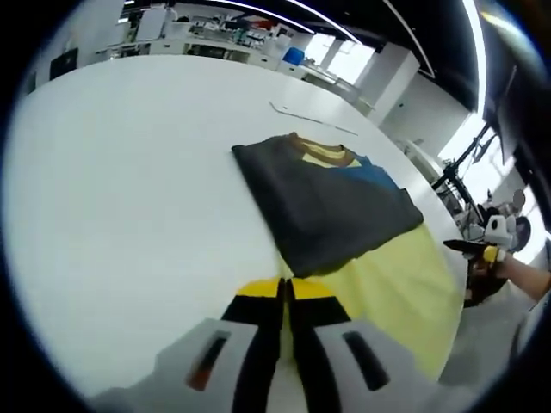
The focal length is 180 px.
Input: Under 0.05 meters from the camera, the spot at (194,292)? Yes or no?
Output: no
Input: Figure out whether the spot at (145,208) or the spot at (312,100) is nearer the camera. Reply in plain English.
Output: The spot at (145,208) is closer.
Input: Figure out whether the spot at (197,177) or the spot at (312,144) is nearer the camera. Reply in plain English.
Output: It looks like the spot at (197,177) is nearer.
